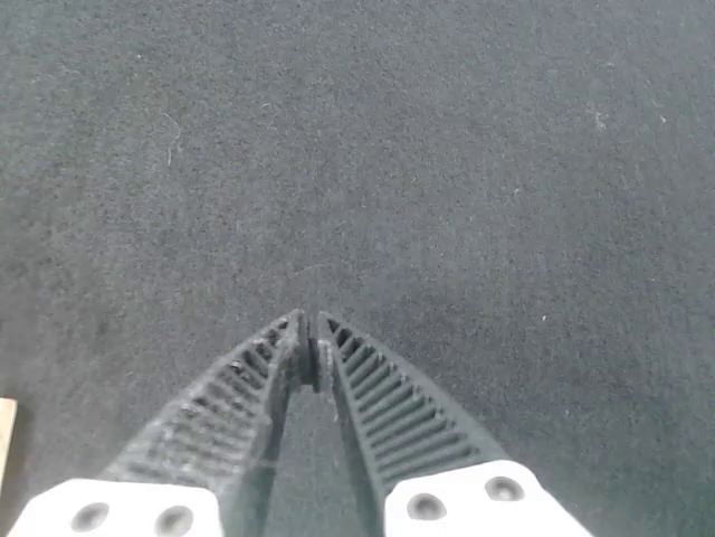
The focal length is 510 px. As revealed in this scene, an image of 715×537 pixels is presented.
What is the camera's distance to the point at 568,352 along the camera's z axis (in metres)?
0.175

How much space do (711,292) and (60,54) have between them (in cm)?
25.7

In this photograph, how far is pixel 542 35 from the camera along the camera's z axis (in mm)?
215

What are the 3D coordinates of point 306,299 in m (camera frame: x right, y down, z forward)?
(-0.015, 0.013, 0.172)

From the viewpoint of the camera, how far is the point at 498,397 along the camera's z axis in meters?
0.168

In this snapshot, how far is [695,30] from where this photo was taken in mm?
224

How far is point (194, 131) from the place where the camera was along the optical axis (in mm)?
187

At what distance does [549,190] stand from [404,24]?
0.090 m

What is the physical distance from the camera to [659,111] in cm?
20.9

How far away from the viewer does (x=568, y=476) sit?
0.163 m

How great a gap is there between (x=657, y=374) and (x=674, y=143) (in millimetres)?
94

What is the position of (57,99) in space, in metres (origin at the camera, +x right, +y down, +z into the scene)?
(-0.107, -0.059, 0.186)

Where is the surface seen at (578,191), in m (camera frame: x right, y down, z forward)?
(0.087, -0.027, 0.194)

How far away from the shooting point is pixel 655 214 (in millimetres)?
194

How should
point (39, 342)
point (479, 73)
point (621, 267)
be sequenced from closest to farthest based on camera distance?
1. point (39, 342)
2. point (621, 267)
3. point (479, 73)

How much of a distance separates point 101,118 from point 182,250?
0.196 feet

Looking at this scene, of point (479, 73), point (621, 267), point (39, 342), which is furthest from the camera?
point (479, 73)

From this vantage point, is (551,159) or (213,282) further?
(551,159)

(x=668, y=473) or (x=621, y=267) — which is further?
(x=621, y=267)

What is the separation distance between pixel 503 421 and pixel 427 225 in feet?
0.233

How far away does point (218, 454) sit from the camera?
0.084m

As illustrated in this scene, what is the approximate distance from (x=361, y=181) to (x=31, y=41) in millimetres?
136

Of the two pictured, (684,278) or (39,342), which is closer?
(39,342)
